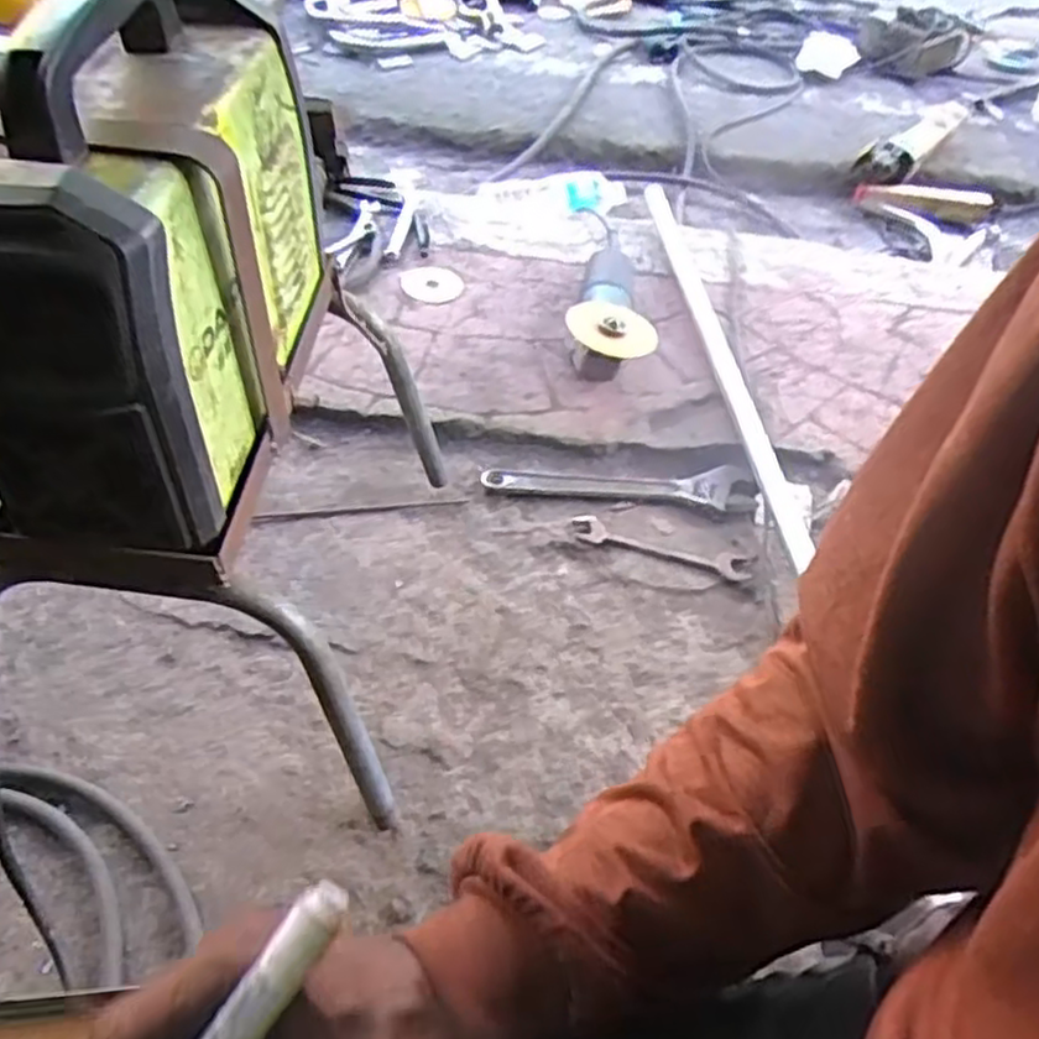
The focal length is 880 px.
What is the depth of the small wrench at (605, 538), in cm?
87.5
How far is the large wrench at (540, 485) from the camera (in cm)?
92.7
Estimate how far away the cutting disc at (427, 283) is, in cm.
109.4
